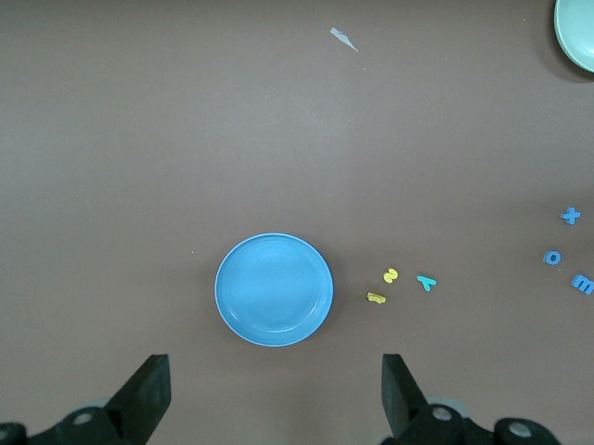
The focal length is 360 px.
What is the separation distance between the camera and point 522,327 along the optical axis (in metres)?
0.65

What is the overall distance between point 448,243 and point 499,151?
0.18m

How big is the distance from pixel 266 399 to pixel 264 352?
0.293 feet

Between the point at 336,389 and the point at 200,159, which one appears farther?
the point at 336,389

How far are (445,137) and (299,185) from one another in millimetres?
259

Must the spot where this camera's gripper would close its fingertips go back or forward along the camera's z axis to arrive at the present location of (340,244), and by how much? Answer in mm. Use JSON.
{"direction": "forward", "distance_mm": 458}

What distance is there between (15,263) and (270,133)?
495 millimetres

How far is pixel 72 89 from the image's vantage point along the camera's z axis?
23.01 inches

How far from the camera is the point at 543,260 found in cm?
63.2

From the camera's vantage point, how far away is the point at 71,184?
60.3cm

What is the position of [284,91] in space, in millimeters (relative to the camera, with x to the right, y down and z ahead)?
(-25, -223, 591)

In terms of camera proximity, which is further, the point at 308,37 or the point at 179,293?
the point at 179,293

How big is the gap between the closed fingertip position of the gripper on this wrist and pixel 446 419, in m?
0.08

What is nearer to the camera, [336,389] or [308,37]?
[308,37]

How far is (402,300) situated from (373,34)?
0.45 metres

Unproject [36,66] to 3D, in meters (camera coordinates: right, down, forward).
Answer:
(-0.427, -0.260, 0.579)

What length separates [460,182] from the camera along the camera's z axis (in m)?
0.61

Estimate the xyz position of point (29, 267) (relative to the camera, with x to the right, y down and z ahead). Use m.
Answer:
(-0.469, 0.071, 0.618)

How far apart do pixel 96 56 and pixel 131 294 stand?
0.40m

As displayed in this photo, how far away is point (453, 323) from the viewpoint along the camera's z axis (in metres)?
0.64

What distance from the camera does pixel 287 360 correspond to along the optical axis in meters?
0.65

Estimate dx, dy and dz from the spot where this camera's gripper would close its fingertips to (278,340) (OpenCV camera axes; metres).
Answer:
(-0.026, 0.134, 0.452)

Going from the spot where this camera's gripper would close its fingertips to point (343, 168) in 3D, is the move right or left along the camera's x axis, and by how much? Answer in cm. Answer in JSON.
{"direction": "right", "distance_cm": 8.4}

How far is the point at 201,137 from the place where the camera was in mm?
597

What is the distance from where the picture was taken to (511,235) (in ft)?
2.05
